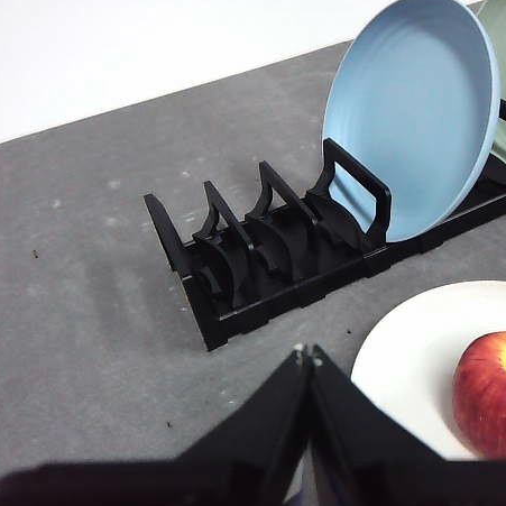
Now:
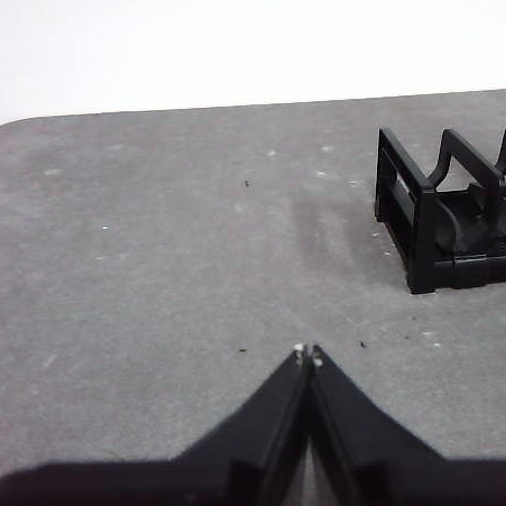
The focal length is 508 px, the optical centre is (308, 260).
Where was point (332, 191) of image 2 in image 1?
[125, 242]
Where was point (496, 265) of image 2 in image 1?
[271, 303]
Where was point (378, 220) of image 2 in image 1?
[173, 269]
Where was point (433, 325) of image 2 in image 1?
[228, 382]
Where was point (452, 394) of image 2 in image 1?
hidden
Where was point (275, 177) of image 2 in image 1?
[65, 238]
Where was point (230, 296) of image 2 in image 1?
[39, 409]
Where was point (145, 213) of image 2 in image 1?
out of view
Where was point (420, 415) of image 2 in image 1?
hidden
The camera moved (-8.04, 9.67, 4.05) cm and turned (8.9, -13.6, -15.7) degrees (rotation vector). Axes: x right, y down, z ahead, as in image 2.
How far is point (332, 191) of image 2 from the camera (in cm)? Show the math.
Match in image 1: (125, 242)
Lens distortion: small
Corrected for the turn = (125, 242) rotated by (-8.9, 13.6, 15.7) degrees = (252, 289)
Shift in y = 289 − 191 = 98 px
Pixels from centre = 289 − 260 = 29 px
Depth = (focal length × move down − pixels from centre × move ahead) ÷ shift = (508 × 9.67 − 29 × 4.05) ÷ 98 = (4912.36 − 117.45) ÷ 98 = 4794.91 ÷ 98 = 48.9 cm
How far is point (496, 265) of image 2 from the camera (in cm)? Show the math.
Match in image 1: (271, 303)
Lens distortion: small
Corrected for the turn = (271, 303) rotated by (-8.9, 13.6, 15.7) degrees = (370, 389)
Shift in x = 370 − 496 = -126 px
Pixels from centre = 370 − 308 = 62 px
Depth = (focal length × move right − pixels from centre × move ahead) ÷ shift = (508 × (-8.04) − 62 × 4.05) ÷ (-126) = (-4084.32 − 251.1) ÷ (-126) = -4335.42 ÷ (-126) = 34.4 cm
